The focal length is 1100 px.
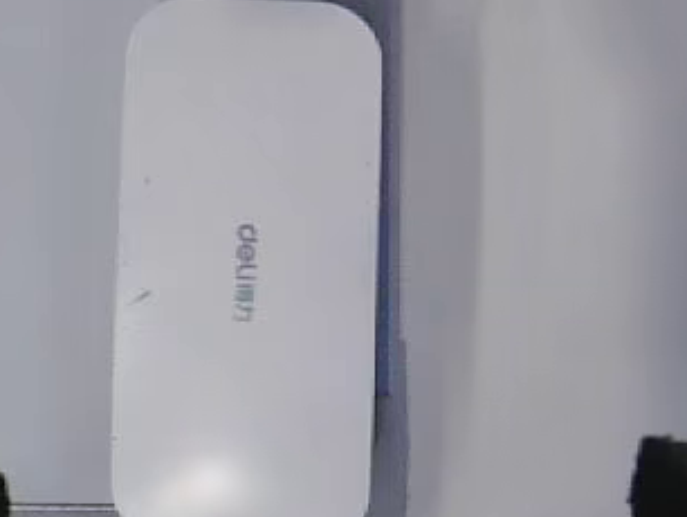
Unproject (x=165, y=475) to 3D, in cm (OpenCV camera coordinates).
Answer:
(-4.2, 5.1, 25.7)

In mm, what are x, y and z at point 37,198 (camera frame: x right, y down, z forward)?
(-81, -16, 290)

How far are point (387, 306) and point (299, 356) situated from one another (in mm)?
44

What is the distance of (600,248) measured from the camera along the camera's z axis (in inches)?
12.11

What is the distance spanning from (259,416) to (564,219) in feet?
0.350

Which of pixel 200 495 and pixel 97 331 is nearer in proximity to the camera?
pixel 200 495

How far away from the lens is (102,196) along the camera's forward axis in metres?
0.291

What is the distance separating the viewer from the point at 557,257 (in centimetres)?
30.7

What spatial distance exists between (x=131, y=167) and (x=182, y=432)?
0.209ft

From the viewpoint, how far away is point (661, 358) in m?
0.308

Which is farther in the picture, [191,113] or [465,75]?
[465,75]

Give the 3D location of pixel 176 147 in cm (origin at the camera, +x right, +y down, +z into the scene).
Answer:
(-4.0, -2.6, 26.1)

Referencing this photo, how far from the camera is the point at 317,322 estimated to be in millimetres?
257

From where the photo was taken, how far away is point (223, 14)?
26.9 cm

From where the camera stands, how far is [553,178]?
30.7 cm

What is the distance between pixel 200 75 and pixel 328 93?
0.102ft

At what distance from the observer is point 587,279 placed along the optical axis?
1.007 feet

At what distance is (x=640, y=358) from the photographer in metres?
0.307

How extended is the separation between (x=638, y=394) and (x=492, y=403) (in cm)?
4.1

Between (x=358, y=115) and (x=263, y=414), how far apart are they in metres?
0.074

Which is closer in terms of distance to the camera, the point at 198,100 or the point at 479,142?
the point at 198,100
